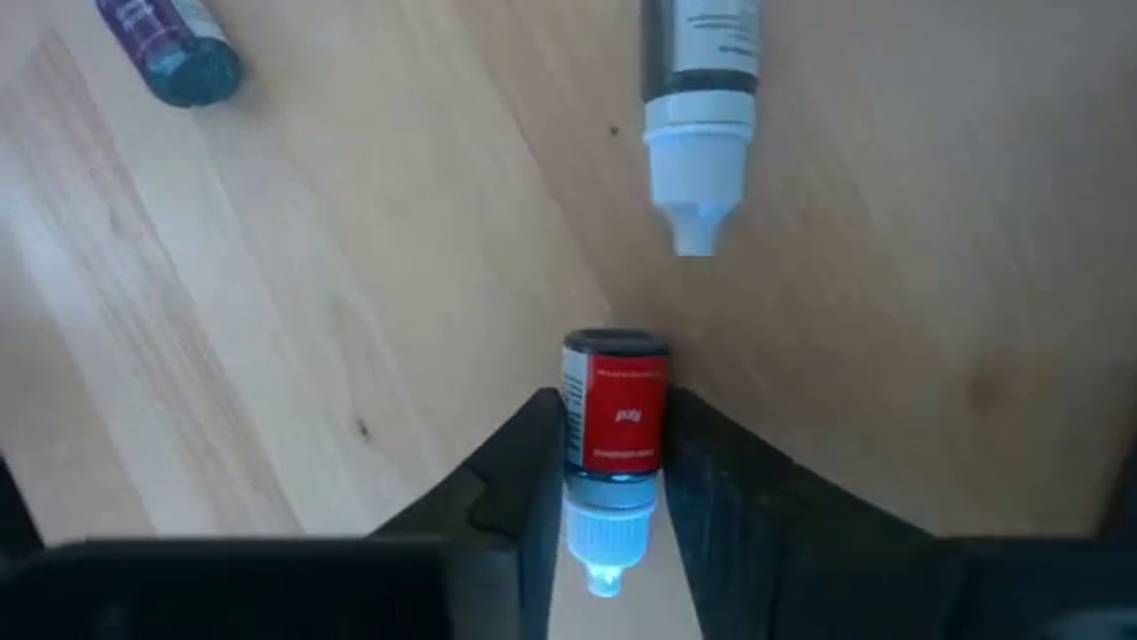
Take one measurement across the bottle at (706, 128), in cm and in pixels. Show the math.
True size ≈ 1.6 cm
Edges: (645, 128), (754, 128)
Apparent size = 754 − 645 = 109 px
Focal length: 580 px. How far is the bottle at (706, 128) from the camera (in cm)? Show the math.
Depth = focal length × true size ÷ apparent size = 580 × 1.6 ÷ 109 = 8.5 cm
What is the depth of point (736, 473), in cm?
6.9
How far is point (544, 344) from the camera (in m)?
0.113
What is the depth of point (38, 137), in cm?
15.0
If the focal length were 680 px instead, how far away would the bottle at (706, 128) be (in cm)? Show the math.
Depth = focal length × true size ÷ apparent size = 680 × 1.6 ÷ 109 = 10.0 cm
